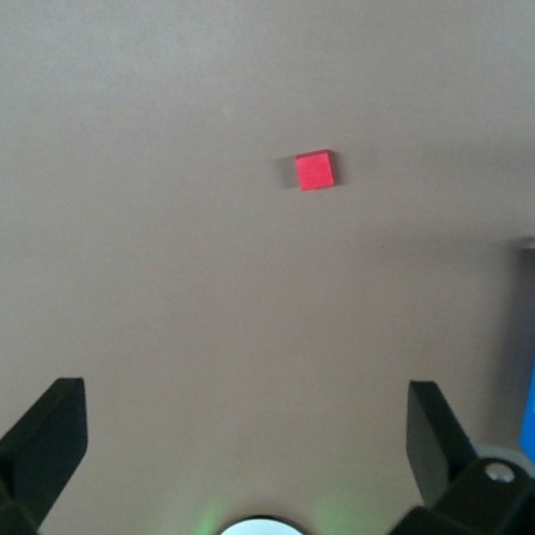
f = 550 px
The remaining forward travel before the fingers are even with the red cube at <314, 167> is 0.428 m.
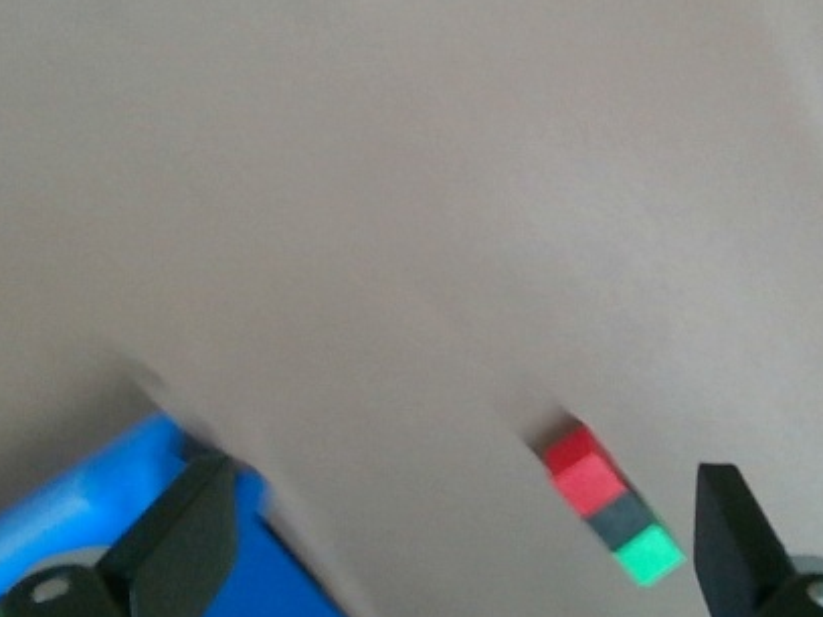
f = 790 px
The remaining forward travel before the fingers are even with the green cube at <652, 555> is 0.339 m.
